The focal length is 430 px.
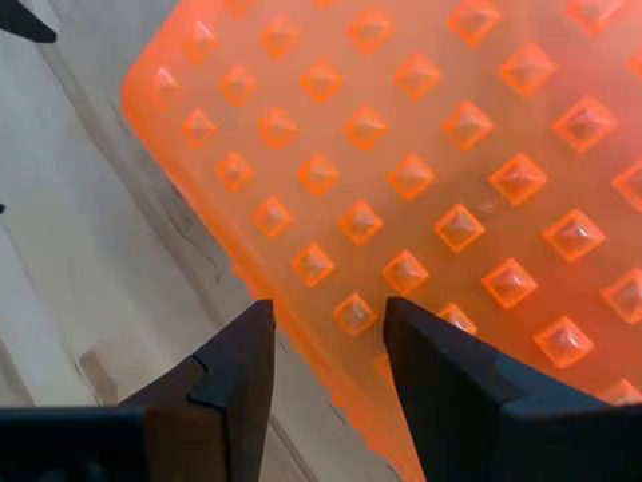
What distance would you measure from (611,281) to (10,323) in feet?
0.785

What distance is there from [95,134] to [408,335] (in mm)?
158

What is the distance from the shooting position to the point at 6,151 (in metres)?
0.192

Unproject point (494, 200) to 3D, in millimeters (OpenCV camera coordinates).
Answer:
(40, -9, 103)

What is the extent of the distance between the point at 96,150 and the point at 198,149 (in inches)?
3.24

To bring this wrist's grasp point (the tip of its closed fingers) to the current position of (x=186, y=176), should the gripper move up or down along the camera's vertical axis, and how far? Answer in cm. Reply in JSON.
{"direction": "up", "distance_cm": 3.8}

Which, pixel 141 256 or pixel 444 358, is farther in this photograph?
pixel 141 256

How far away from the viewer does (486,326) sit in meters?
0.108

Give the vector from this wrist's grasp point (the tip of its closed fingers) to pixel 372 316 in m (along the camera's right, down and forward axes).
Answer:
(0.009, 0.001, 0.007)

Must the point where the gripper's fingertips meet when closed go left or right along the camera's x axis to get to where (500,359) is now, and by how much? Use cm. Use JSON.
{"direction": "right", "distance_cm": 2.5}

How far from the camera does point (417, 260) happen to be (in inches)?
4.36

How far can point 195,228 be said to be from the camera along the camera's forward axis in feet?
0.559

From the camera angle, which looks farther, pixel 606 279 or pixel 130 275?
pixel 130 275

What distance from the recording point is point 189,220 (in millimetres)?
171

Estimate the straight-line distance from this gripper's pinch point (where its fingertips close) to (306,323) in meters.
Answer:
0.015

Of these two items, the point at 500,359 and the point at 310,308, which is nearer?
the point at 500,359

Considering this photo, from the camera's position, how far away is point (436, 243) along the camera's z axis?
10.9 centimetres

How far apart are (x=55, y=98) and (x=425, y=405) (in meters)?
0.193

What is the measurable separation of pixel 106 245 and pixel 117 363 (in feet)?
0.171

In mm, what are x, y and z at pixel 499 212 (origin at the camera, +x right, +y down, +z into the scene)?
(41, -7, 103)

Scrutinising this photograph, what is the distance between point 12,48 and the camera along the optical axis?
18.7 cm

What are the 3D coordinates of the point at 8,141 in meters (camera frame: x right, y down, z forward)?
(-0.144, -0.046, 0.191)

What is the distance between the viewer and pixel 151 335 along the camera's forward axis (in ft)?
0.591

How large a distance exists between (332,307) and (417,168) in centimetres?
4.3

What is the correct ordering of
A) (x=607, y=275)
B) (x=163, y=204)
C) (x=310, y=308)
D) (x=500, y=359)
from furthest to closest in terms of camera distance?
(x=163, y=204) → (x=310, y=308) → (x=607, y=275) → (x=500, y=359)

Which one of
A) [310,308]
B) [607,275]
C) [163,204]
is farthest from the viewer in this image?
[163,204]

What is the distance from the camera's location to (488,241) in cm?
10.5
